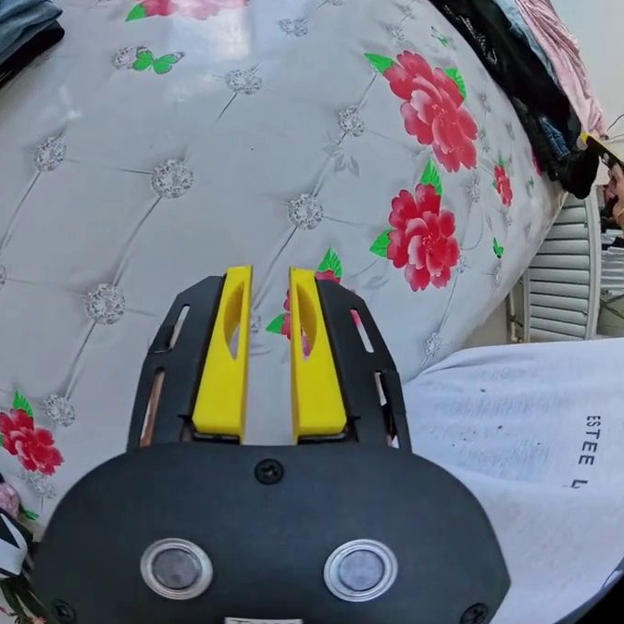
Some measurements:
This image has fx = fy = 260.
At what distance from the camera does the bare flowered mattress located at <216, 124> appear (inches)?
5.9
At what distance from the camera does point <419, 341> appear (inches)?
10.3
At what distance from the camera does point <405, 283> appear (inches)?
9.6
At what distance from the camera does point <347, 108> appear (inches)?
7.6
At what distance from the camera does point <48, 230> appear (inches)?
4.4
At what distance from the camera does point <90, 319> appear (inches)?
5.4
